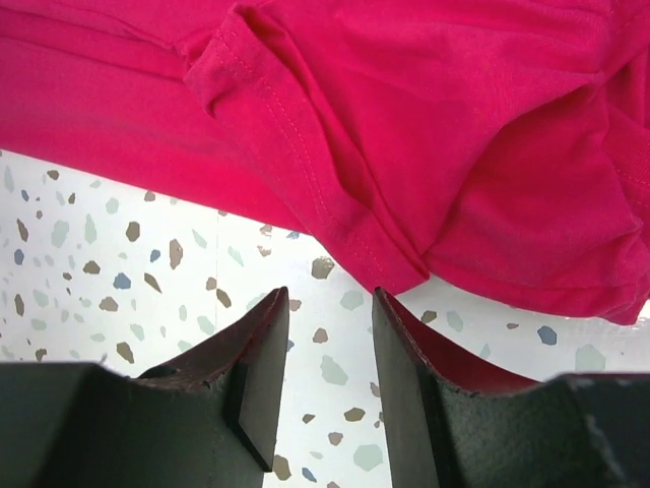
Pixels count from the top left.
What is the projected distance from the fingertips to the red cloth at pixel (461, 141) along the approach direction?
roughly 3.9 cm
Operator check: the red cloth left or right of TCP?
right
